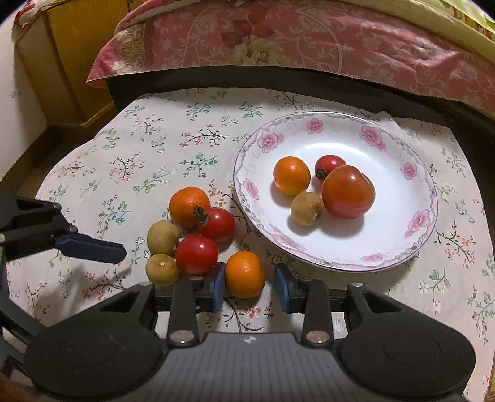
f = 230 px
Q1. To shift the view from the small orange fruit @ x=245, y=274 toward the large tomato @ x=348, y=192, should the camera pan left or right?
A. right
B. left
A1. A. right

Q2. Suppose a toss meant for the small orange fruit @ x=245, y=274 hit the large tomato @ x=348, y=192 instead. Did it go wide to the right or left of the target, as seen by the camera?
A. left
B. right
A2. B. right

